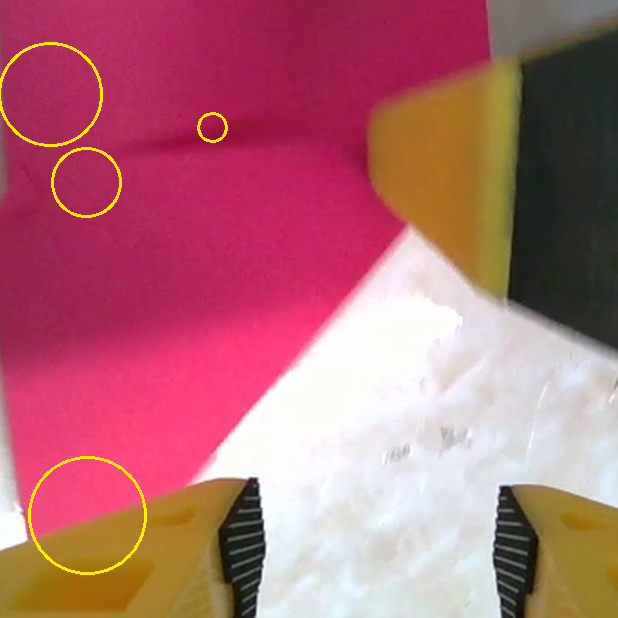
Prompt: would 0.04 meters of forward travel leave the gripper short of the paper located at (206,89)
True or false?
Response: true

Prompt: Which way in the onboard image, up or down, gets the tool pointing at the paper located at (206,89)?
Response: up

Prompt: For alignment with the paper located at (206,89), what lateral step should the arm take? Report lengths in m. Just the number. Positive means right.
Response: -0.034

